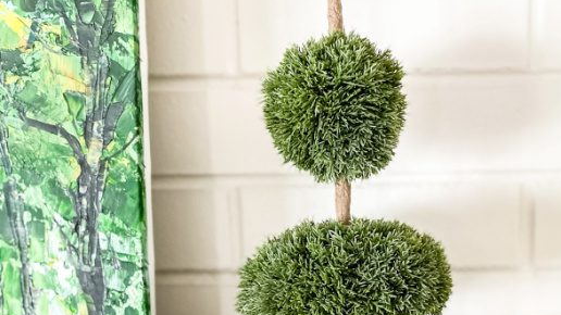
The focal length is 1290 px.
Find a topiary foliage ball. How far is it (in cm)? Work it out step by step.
Location: (344, 279)
Edges: (239, 290), (448, 268)
Size in pixels = √((448 - 239)² + (290 - 268)²) = 210 px
Actual size ≈ 11.6 cm
Distance = focal length · actual size / size in pixels = 1290 · 11.6 / 210 = 71.3 cm
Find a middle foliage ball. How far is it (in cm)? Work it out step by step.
Location: (336, 106)
Edges: (328, 35), (345, 178)
Size in pixels = √((345 - 328)² + (178 - 35)²) = 144 px
Actual size ≈ 8.0 cm
Distance = focal length · actual size / size in pixels = 1290 · 8.0 / 144 = 71.7 cm
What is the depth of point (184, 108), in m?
0.850
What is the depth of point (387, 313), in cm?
71.3
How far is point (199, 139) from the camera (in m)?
0.853
